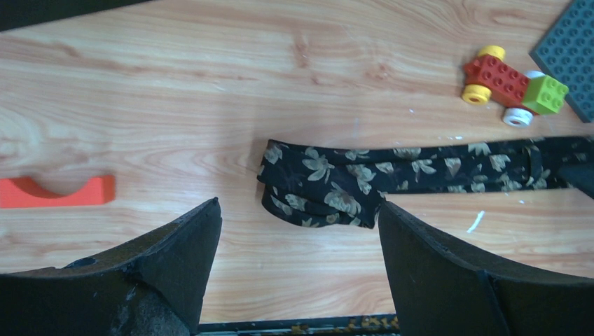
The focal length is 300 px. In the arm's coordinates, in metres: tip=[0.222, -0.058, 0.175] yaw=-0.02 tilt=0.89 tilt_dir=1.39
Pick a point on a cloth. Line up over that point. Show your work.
Cloth: pixel (328, 183)
Spot straight below the gripper: (268, 185)
Error right in the image ≈ 0.062 m
Error up in the image ≈ 0.002 m
Image right, in the arm's axes = (cos(yaw), sin(yaw)) = (cos(-0.02), sin(-0.02)) = (1.000, -0.020)
Image up, in the arm's axes = (-sin(yaw), cos(yaw)) = (0.020, 1.000)
Move = error right * image right + error up * image up = 0.062 * (1.000, -0.020) + 0.002 * (0.020, 1.000) = (0.062, 0.001) m
Goal = tip + move = (0.222, -0.058) + (0.062, 0.001) = (0.284, -0.057) m
Length of the move = sqrt(0.062^2 + 0.001^2) = 0.062 m
Lined up to begin with (within 0.02 m)? 0.062 >= 0.02, so no
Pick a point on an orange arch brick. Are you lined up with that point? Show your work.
Orange arch brick: pixel (23, 194)
Spot straight below the gripper: (268, 185)
Error right in the image ≈ -0.201 m
Error up in the image ≈ -0.007 m
Image right, in the arm's axes = (cos(yaw), sin(yaw)) = (cos(-0.02), sin(-0.02)) = (1.000, -0.020)
Image up, in the arm's axes = (-sin(yaw), cos(yaw)) = (0.020, 1.000)
Move = error right * image right + error up * image up = -0.201 * (1.000, -0.020) + (-0.007) * (0.020, 1.000) = (-0.201, -0.003) m
Goal = tip + move = (0.222, -0.058) + (-0.201, -0.003) = (0.021, -0.061) m
Length of the move = sqrt((-0.201)^2 + (-0.003)^2) = 0.201 m
Lined up (within 0.02 m)? 0.201 >= 0.02, so no
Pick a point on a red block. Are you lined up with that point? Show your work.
Red block: pixel (489, 73)
Spot straight below the gripper: (268, 185)
Error right in the image ≈ 0.236 m
Error up in the image ≈ 0.124 m
Image right, in the arm's axes = (cos(yaw), sin(yaw)) = (cos(-0.02), sin(-0.02)) = (1.000, -0.020)
Image up, in the arm's axes = (-sin(yaw), cos(yaw)) = (0.020, 1.000)
Move = error right * image right + error up * image up = 0.236 * (1.000, -0.020) + 0.124 * (0.020, 1.000) = (0.238, 0.119) m
Goal = tip + move = (0.222, -0.058) + (0.238, 0.119) = (0.460, 0.061) m
Length of the move = sqrt(0.238^2 + 0.119^2) = 0.266 m
Lined up (within 0.02 m)? 0.266 >= 0.02, so no
